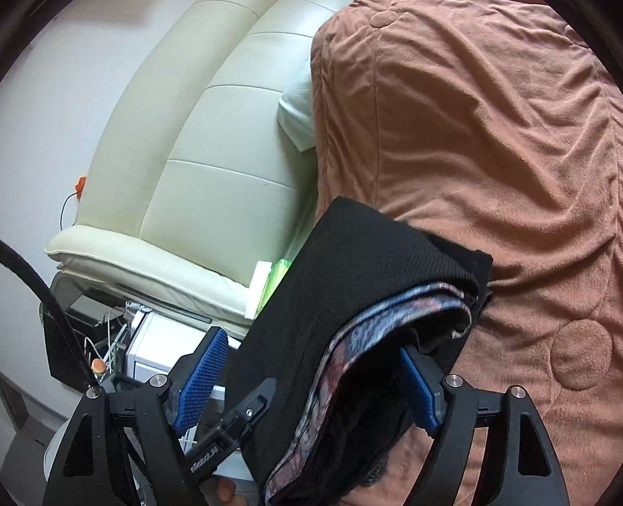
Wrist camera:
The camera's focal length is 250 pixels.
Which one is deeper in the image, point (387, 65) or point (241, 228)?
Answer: point (241, 228)
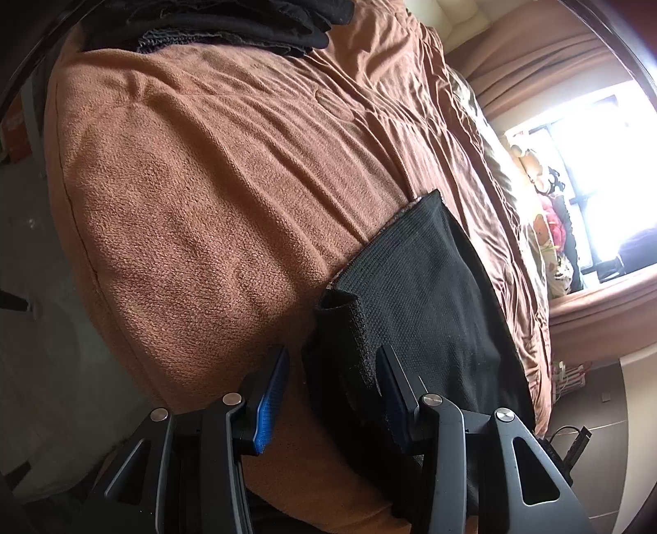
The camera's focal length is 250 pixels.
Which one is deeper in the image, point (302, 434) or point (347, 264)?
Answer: point (347, 264)
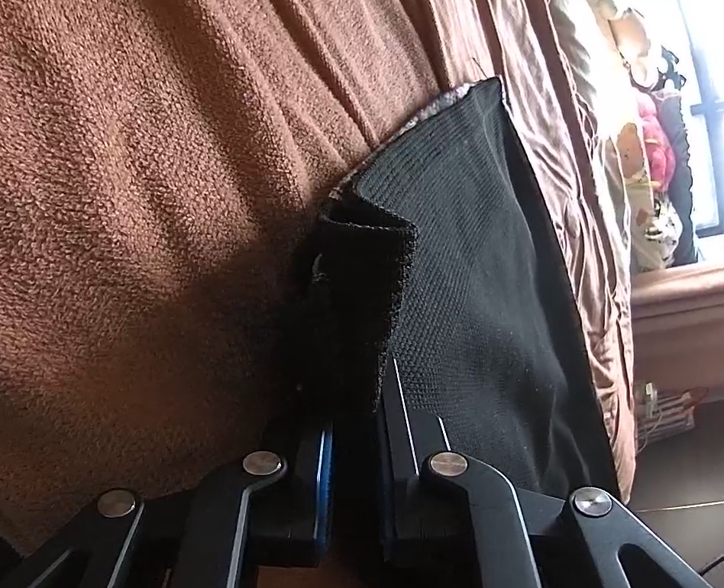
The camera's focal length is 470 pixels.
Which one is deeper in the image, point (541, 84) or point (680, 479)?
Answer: point (680, 479)
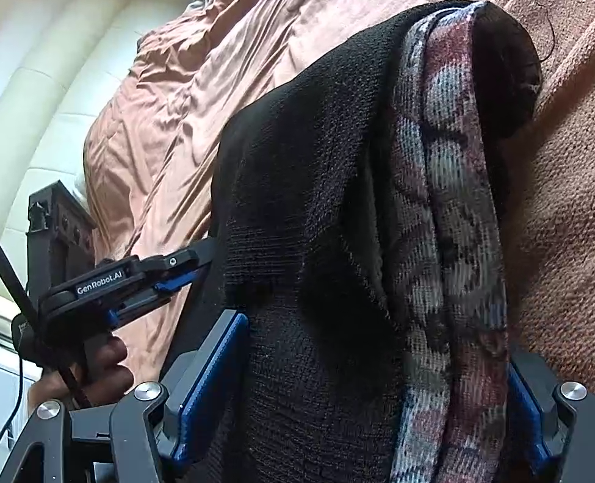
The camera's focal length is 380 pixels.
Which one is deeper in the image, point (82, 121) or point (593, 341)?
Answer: point (82, 121)
